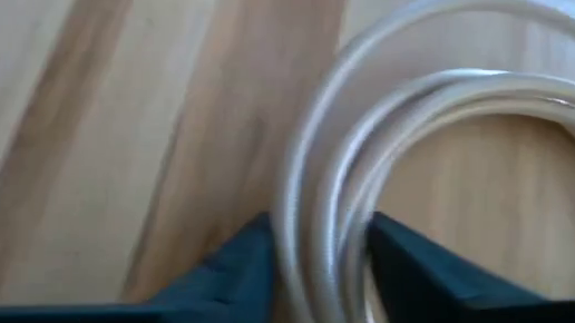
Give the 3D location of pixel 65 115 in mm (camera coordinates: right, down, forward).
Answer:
(-65, -14, 105)

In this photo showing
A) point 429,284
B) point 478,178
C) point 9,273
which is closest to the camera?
point 429,284

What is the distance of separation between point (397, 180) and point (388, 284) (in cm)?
3.6

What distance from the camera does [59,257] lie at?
98mm

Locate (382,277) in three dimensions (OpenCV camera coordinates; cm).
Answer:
(2.4, 2.9, 9.0)

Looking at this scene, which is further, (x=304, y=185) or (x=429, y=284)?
(x=304, y=185)

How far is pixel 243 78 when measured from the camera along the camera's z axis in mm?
115

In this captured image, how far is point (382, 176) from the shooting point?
0.337 feet

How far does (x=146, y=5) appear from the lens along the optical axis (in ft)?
0.380

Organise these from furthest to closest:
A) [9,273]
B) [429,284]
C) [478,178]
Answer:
1. [478,178]
2. [9,273]
3. [429,284]

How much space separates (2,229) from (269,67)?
0.088 meters

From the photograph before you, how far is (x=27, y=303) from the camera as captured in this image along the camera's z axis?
0.095m

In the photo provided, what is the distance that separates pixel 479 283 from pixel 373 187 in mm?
42

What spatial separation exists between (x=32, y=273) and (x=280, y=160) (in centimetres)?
7.4

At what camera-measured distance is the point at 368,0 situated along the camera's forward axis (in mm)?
127

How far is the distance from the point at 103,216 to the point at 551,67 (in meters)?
0.161

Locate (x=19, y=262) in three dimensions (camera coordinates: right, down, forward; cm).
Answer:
(-7.2, 2.7, 9.6)

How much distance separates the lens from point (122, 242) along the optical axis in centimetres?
10.0

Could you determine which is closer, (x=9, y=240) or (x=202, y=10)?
(x=9, y=240)

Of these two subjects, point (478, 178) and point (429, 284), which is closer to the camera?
point (429, 284)

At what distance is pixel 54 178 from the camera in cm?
10.2

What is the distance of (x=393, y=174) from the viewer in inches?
4.41

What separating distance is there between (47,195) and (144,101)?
1.47 inches
